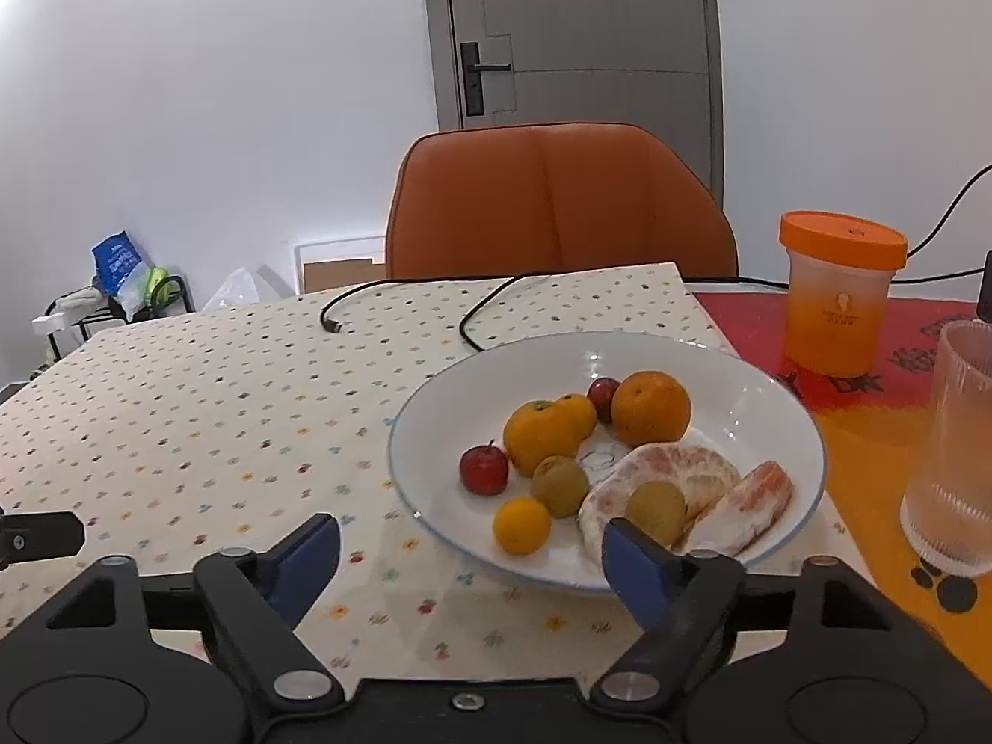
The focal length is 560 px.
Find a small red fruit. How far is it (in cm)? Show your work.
Pixel: (483, 466)
Edge pixels: (477, 447), (492, 495)
Apparent span = √((492 - 477)² + (495 - 447)²) = 50 px
Physical span ≈ 2.4 cm
Depth = focal length × physical span / apparent span = 560 × 2.4 / 50 = 26.9 cm
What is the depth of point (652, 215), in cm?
70.5
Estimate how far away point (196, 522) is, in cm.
27.3
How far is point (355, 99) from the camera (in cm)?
155.0
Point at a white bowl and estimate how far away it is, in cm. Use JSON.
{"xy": [744, 415], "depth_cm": 27.3}
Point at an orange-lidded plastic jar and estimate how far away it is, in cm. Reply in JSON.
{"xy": [845, 260], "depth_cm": 30.2}
